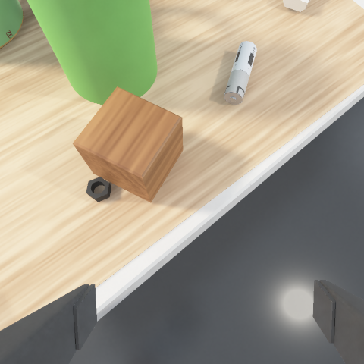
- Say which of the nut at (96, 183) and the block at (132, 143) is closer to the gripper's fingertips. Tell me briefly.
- The answer is the block.
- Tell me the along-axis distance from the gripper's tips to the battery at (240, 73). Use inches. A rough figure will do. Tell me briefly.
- Still 4 inches.
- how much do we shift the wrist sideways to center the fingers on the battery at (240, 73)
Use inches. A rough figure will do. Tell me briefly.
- 1 inch to the right, approximately.
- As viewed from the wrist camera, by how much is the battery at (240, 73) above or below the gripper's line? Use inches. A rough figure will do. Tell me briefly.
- Go 5 inches up.
